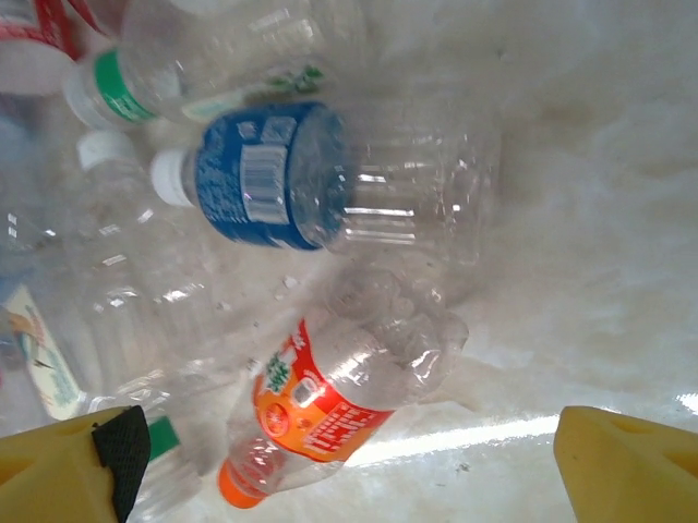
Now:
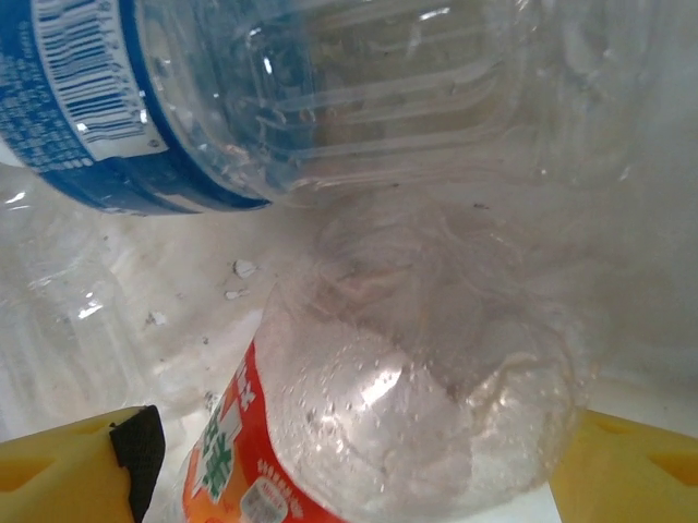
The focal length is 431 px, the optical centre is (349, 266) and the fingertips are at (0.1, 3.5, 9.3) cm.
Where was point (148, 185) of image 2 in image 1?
[270, 234]
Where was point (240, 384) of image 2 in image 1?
[294, 338]
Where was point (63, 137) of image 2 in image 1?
[238, 208]
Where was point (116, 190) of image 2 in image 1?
[250, 233]
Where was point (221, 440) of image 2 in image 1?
[281, 365]
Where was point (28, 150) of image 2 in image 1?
[215, 210]
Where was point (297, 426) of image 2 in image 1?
[327, 356]
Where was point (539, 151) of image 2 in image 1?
[438, 247]
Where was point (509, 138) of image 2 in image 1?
[426, 240]
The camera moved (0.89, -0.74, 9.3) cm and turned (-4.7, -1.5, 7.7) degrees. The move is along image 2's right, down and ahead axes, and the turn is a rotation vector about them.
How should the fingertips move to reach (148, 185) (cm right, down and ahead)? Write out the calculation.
Match in image 1: (270, 234)
Lens distortion: small
With the camera's turn undone = (270, 234) rotated by (4.7, 1.5, -7.7) degrees = (275, 209)
Shift in x = 275 - 148 = 127 px
Pixels from centre = 275 - 349 = -74 px
Depth = (focal length * move right - pixels from centre * move ahead) / shift = (431 * 0.89 - (-74) * 9.3) / 127 = (383.59 - (-688.2)) / 127 = 1071.79 / 127 = 8.4 cm
Right of the camera = (x - centre x) * depth / focal length = (148 - 349) * 8.4 / 431 = -3.9 cm
Down from the camera = (y - centre y) * depth / focal length = (185 - 266) * 8.4 / 431 = -1.6 cm
Offset = (right, down, depth) - fingertips = (-3.9, -1.6, 8.4) - (0.1, 3.5, 9.3) = (-4.0, -5.1, -0.9) cm
Would closing now pinch that exact spot? no
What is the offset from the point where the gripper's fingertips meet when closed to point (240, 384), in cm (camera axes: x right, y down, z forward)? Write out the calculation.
Match in image 1: (294, 338)
Lens distortion: small
With the camera's turn undone = (294, 338) rotated by (4.7, 1.5, -7.7) degrees = (314, 308)
Shift in y = 308 - 384 = -76 px
Pixels from centre = 308 - 266 = 42 px
Depth = (focal length * move down - pixels from centre * move ahead) / shift = (431 * (-0.74) - 42 * 9.3) / (-76) = (-318.94 - 390.6) / (-76) = -709.54 / (-76) = 9.3 cm
Right of the camera = (x - centre x) * depth / focal length = (240 - 349) * 9.3 / 431 = -2.4 cm
Down from the camera = (y - centre y) * depth / focal length = (384 - 266) * 9.3 / 431 = 2.5 cm
Offset = (right, down, depth) - fingertips = (-2.4, 2.5, 9.3) - (0.1, 3.5, 9.3) = (-2.5, -1.0, 0.0) cm
Would closing now pinch that exact spot? maybe
